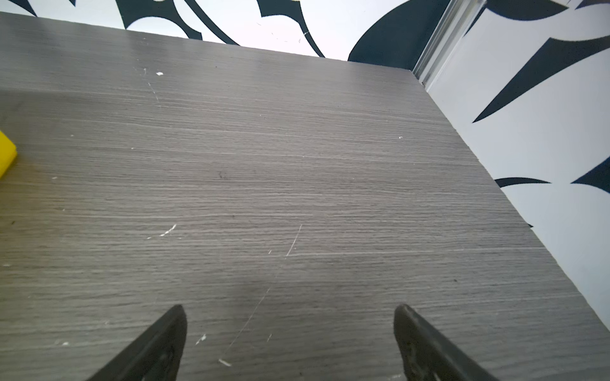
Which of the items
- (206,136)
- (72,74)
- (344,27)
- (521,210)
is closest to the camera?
(206,136)

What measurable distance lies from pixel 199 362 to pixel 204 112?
215 millimetres

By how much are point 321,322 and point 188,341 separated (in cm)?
7.8

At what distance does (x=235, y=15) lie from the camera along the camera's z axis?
1.134ft

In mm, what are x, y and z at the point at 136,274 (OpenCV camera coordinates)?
(-101, 51, 135)

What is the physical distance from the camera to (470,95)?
0.341 meters

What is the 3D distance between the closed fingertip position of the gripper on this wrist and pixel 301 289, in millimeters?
52

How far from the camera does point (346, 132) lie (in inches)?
10.27

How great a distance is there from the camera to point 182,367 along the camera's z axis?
4.45 inches

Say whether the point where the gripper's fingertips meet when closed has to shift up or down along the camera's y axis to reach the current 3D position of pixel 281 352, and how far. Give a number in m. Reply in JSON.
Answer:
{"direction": "down", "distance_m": 0.038}

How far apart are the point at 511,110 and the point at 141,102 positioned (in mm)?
459

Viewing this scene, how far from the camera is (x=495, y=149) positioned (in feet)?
0.997

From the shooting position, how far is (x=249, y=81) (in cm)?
30.0

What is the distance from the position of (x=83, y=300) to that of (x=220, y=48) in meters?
0.361

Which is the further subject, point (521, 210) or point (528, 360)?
point (521, 210)

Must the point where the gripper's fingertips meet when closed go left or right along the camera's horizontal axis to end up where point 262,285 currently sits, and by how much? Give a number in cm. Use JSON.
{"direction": "left", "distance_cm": 2.2}

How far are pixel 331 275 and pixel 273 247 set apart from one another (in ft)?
0.151

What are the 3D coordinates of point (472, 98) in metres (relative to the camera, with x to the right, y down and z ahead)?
(0.278, -0.134, 0.337)

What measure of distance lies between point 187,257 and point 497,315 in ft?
0.745

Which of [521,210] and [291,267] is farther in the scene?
[521,210]

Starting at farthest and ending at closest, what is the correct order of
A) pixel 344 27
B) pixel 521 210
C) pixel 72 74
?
pixel 344 27 > pixel 521 210 > pixel 72 74

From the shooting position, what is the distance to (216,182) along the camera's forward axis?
18.6cm

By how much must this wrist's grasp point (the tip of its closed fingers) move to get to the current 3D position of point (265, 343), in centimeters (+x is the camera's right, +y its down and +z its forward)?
(-1.7, 3.4, 3.0)

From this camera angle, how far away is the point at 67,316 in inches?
4.67

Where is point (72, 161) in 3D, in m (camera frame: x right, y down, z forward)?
(-0.187, -0.022, 0.177)

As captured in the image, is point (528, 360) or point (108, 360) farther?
point (528, 360)

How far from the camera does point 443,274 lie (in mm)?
170
